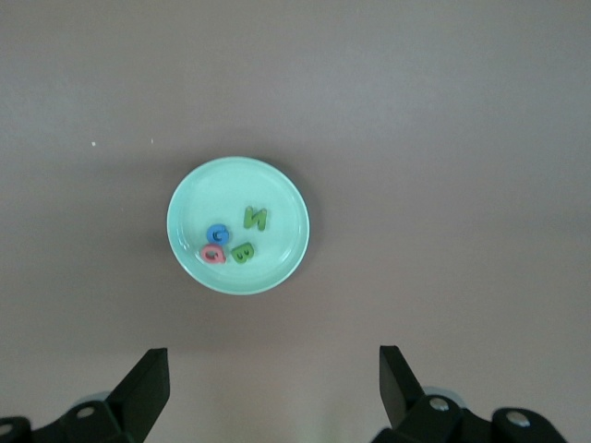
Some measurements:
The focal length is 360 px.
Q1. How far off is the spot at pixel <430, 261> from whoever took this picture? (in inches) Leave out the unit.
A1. 21.0

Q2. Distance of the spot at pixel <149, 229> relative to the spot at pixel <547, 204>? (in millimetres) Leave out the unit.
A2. 579

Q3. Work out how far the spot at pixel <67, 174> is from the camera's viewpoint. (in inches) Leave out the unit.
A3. 19.7

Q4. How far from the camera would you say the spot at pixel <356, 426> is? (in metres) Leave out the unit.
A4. 0.614

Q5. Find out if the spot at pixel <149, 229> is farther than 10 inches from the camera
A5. yes

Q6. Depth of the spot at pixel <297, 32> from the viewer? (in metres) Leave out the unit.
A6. 0.454

